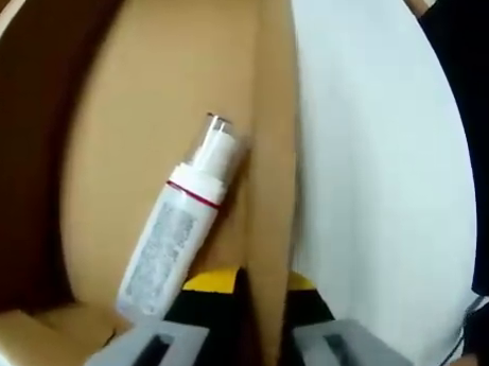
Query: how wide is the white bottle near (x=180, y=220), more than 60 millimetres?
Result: no
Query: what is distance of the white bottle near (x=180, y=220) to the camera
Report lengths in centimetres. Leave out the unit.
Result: 9.9
